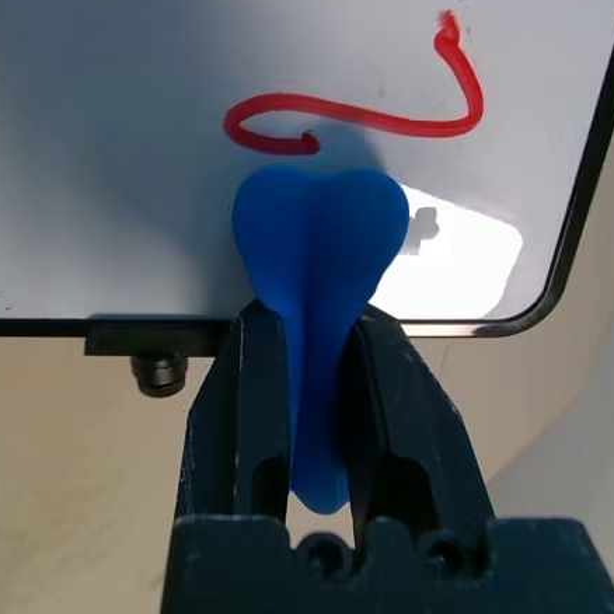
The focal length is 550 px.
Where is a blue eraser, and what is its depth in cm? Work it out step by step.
Pixel: (320, 243)
Endpoints: (316, 510), (321, 173)
Span in pixels = √((321 − 316)² + (510 − 173)²) = 337 px
True span ≈ 7.0 cm
Distance = focal length × true span ÷ span in pixels = 550 × 7.0 ÷ 337 = 11.4 cm
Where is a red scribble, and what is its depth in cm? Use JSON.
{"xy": [359, 117], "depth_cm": 12.7}
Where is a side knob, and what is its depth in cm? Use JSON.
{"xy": [159, 373], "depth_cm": 15.0}
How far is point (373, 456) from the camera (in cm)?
8.6
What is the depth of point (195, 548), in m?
0.06
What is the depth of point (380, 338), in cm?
10.3
